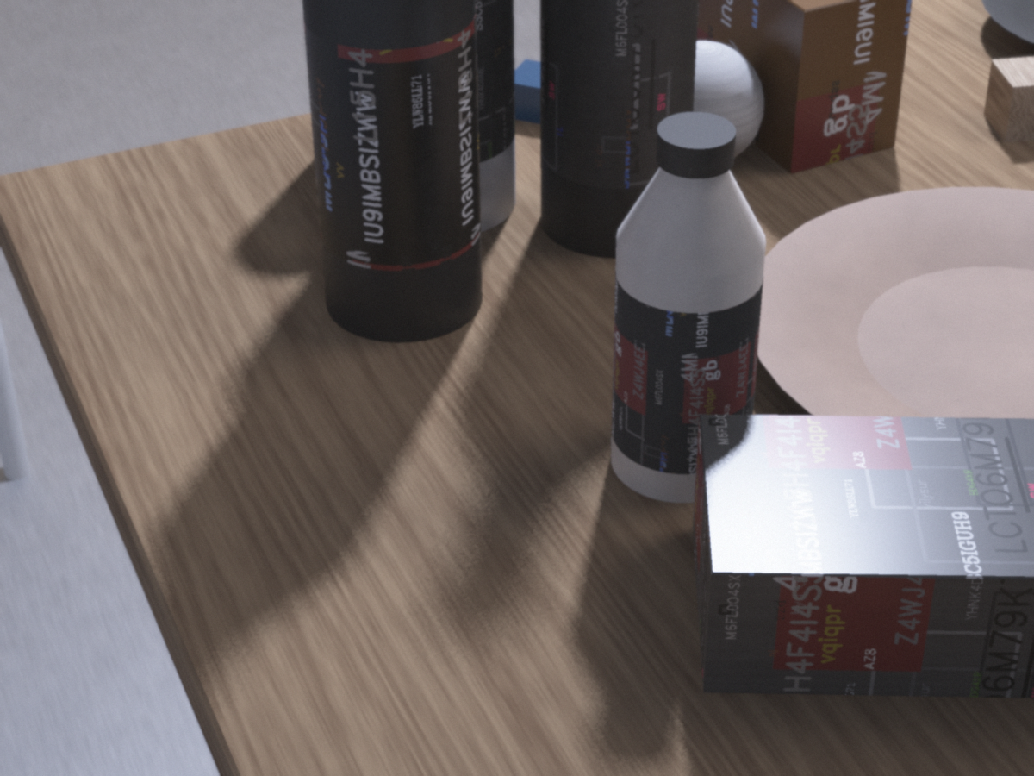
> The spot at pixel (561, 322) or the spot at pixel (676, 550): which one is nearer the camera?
the spot at pixel (676, 550)
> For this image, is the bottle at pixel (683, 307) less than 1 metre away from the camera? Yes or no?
yes
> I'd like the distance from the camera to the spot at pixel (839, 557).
0.680 metres
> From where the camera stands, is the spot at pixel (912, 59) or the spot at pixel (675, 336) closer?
the spot at pixel (675, 336)
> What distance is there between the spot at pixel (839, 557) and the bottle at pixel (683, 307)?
0.122 metres
